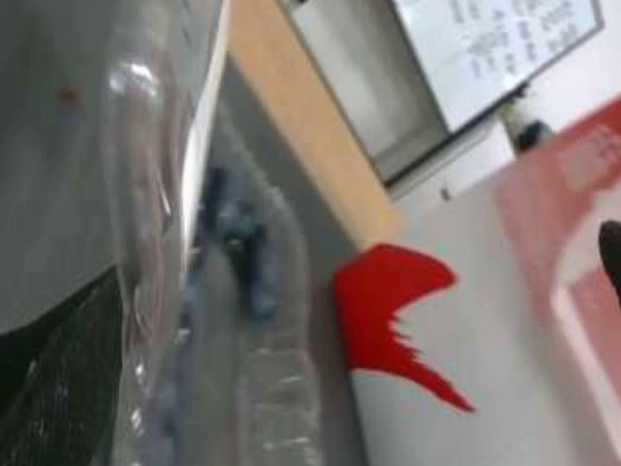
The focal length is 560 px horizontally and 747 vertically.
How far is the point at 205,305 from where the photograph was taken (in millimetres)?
266

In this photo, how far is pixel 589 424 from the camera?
0.300m

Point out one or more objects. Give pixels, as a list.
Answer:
- lid (161, 105)

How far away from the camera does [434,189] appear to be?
3.227m

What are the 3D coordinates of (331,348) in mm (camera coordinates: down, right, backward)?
(63, 16, -409)

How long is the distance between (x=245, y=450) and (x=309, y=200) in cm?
25.4

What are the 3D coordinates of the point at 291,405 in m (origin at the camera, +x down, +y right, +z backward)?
(0.071, -0.010, -0.307)

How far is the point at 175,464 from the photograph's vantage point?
21.1cm

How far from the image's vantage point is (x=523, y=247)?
358 mm

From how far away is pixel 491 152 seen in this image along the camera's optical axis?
10.511ft

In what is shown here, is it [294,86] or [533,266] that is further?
[294,86]

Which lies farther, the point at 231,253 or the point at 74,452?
the point at 231,253

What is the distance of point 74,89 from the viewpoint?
24.0 cm

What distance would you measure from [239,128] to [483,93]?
9.270 ft

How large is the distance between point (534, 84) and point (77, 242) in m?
3.121

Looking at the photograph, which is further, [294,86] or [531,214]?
[294,86]

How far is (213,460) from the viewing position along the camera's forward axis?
236 mm

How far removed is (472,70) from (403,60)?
1.230ft
